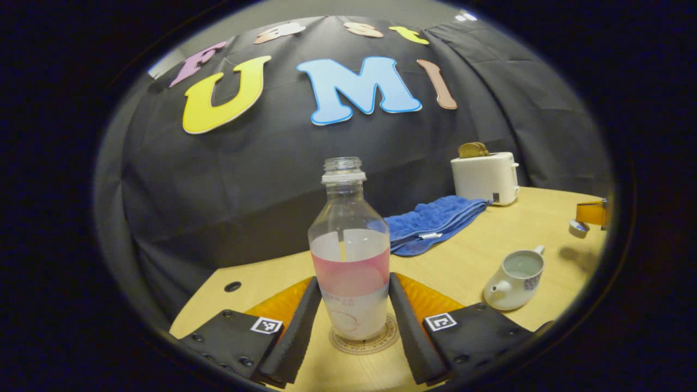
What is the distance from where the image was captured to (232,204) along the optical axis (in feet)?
1.27

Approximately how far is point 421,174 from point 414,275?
0.34 meters

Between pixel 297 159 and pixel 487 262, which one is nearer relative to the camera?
pixel 487 262

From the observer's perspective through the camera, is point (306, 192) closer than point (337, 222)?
No

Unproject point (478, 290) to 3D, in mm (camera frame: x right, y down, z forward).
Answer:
(185, 151, 163)

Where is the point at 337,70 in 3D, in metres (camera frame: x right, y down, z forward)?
(-0.036, -0.433, 0.387)

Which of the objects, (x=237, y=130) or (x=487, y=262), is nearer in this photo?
(x=487, y=262)

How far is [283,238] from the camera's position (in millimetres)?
429

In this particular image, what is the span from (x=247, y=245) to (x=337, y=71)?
63.5 cm

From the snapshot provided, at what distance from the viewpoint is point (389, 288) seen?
12.2 cm

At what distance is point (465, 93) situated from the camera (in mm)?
498

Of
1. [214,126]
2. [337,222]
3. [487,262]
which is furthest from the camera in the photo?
[214,126]

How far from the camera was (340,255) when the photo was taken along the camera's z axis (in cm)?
10.0

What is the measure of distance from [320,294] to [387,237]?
0.261 feet

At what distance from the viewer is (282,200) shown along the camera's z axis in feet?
1.34

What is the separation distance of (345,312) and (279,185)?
367 millimetres

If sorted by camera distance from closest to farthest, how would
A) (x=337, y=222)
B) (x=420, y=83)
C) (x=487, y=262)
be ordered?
(x=337, y=222), (x=487, y=262), (x=420, y=83)

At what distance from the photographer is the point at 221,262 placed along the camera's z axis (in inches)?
15.78

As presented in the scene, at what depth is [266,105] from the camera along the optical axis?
36.9 centimetres

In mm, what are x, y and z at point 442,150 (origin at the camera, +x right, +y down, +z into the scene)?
(299, -172, 484)

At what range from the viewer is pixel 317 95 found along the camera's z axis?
38.8 centimetres

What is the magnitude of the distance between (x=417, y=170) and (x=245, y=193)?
479 millimetres

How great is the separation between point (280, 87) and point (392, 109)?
0.33 meters
